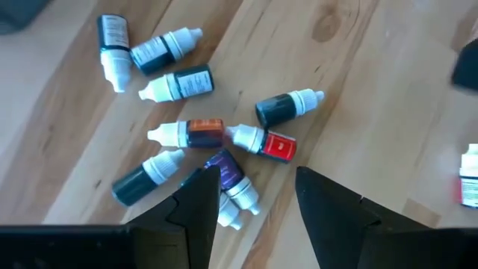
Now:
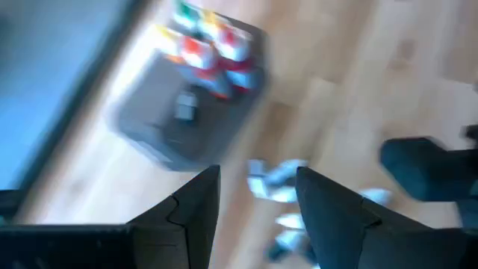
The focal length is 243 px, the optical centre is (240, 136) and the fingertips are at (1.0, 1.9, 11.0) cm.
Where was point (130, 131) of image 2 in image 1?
out of view
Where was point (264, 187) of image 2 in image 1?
[119, 68]
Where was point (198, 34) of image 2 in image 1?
out of view
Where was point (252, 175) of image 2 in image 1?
[108, 47]
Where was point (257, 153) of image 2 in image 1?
[110, 6]
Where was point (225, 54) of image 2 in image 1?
out of view
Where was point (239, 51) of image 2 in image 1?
out of view
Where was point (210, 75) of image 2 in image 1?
out of view
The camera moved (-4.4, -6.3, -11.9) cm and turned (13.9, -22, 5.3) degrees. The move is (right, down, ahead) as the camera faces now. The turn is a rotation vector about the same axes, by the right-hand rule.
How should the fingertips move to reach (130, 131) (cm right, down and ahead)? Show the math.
In image 1: out of view, so can't triangulate
Estimated depth ≈ 31.6 cm
Right of the camera ≈ -14.5 cm
Down from the camera ≈ -0.7 cm
From the fingertips = (right, down, depth) - fingertips = (-14.5, -0.7, 31.6) - (1.0, 1.9, 11.0) = (-15.5, -2.6, 20.6) cm
Would closing now pinch that exact spot? no
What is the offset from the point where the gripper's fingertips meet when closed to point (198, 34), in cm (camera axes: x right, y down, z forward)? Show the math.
In image 1: out of view, so can't triangulate
Estimated depth ≈ 27.8 cm
Right of the camera ≈ -4.9 cm
Down from the camera ≈ -11.8 cm
From the fingertips = (right, down, depth) - fingertips = (-4.9, -11.8, 27.8) - (1.0, 1.9, 11.0) = (-5.9, -13.7, 16.8) cm
Would closing now pinch that exact spot? no
